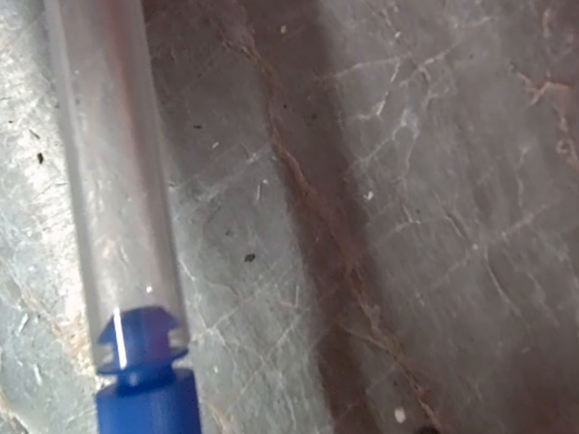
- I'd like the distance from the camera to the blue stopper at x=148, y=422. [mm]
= 85
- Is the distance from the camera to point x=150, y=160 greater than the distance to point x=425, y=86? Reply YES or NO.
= NO.
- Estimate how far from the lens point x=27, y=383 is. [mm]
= 153
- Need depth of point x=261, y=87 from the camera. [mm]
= 145
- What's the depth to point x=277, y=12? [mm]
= 143
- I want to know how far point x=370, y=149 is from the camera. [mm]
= 144
